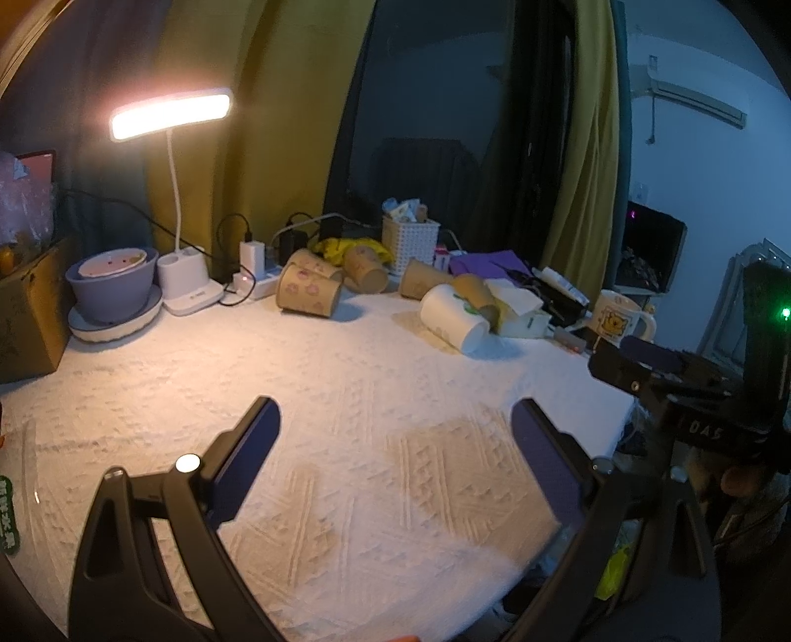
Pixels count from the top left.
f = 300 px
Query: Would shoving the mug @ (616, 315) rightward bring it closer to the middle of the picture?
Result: No.
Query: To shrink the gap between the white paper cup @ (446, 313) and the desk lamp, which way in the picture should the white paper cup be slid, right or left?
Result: Left.
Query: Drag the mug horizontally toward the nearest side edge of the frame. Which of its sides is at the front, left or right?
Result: Right.
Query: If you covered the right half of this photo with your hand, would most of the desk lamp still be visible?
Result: Yes.
